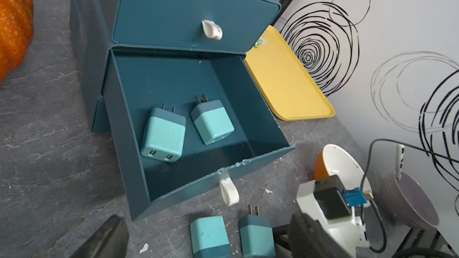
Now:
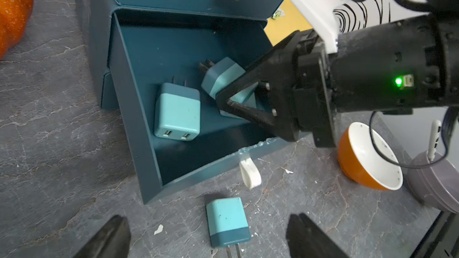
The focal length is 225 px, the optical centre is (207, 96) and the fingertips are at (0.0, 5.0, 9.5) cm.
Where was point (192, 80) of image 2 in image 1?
[180, 108]
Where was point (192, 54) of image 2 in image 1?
[178, 81]
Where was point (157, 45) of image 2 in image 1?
[147, 74]
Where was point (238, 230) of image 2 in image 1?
[219, 247]
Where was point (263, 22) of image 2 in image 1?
[242, 55]
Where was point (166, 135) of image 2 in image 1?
[150, 155]
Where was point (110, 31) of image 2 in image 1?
[106, 64]
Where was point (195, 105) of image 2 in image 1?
[180, 130]
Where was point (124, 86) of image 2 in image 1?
[116, 112]
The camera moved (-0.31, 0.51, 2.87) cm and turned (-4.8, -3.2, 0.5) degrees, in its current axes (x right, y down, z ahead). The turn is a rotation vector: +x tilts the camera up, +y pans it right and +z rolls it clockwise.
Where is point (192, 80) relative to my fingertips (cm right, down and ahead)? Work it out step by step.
Same point in image 1: (180, 108)
Lens distortion: small
Corrected for the turn = (180, 108) rotated by (4.8, 3.2, -0.5) degrees = (193, 89)
Parallax in y = 89 - 80 = 9 px, too small to triangulate
Depth by eye ≈ 27.2 cm
Right of the camera = (x - centre x) × depth / focal length = (192 - 207) × 27.2 / 225 = -1.8 cm
Down from the camera = (y - centre y) × depth / focal length = (80 - 96) × 27.2 / 225 = -1.9 cm
Offset = (right, down, depth) - fingertips = (-1.8, -1.9, 27.2) - (0.0, 5.0, 9.5) = (-1.8, -6.9, 17.7) cm
Between the fingers? no
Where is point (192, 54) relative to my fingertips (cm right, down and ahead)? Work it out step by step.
Same point in image 1: (178, 81)
Lens distortion: small
Corrected for the turn = (178, 81) rotated by (4.8, 3.2, -0.5) degrees = (190, 62)
Parallax in y = 62 - 54 = 8 px, too small to triangulate
Depth by eye ≈ 29.3 cm
Right of the camera ≈ -2.0 cm
Down from the camera ≈ -5.1 cm
Offset = (right, down, depth) - fingertips = (-2.0, -5.1, 29.3) - (0.0, 5.0, 9.5) = (-2.0, -10.1, 19.8) cm
Between the fingers? no
